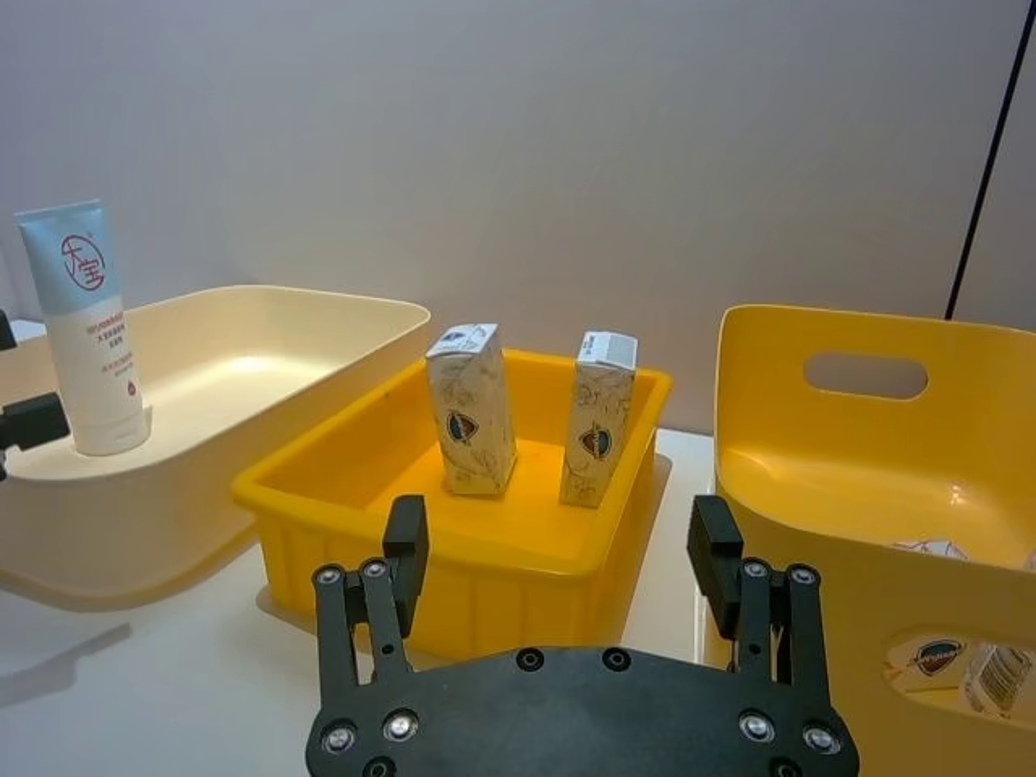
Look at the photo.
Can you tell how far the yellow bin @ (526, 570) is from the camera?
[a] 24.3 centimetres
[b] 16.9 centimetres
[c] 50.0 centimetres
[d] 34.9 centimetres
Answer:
a
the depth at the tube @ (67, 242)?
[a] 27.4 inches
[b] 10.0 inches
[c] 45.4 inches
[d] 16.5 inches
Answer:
d
